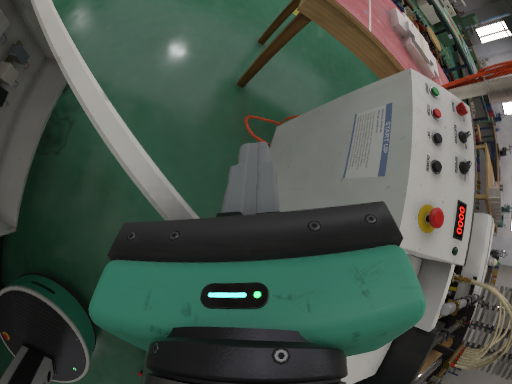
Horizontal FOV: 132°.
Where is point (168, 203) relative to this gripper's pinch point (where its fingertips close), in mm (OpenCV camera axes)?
(-51, 35, -39)

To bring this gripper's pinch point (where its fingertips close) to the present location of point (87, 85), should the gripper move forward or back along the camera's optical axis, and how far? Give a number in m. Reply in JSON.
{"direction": "back", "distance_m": 0.064}

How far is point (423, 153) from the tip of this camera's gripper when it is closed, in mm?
413

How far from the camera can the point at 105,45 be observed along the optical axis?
0.853m

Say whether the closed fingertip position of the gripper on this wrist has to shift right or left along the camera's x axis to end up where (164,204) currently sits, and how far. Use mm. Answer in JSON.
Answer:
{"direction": "left", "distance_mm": 54}

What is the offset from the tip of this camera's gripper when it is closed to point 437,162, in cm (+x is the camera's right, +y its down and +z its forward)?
(38.2, -3.4, 19.1)

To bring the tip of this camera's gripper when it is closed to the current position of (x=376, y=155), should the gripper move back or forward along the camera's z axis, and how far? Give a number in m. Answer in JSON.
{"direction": "forward", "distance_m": 0.293}

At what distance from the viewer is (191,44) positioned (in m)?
1.067

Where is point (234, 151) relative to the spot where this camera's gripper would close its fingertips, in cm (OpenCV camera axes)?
(-11.7, -19.3, 102.6)

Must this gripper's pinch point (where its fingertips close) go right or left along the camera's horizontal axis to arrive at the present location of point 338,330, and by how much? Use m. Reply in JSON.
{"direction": "right", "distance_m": 0.020}

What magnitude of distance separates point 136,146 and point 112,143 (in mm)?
15

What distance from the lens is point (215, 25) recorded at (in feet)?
3.678

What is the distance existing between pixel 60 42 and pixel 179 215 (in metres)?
0.154

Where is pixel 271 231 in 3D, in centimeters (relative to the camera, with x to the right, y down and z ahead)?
(0.5, 1.3, 7.3)

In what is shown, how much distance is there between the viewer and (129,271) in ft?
0.213

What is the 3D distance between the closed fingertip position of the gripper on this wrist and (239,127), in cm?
109.3

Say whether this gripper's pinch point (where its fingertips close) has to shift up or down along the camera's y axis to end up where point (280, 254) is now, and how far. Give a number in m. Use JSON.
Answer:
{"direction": "down", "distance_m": 0.047}

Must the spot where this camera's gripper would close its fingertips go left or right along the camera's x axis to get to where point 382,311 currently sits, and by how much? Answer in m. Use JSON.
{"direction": "right", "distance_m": 0.032}

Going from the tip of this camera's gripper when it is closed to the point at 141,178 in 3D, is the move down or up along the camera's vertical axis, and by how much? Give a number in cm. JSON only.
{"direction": "down", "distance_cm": 2.0}
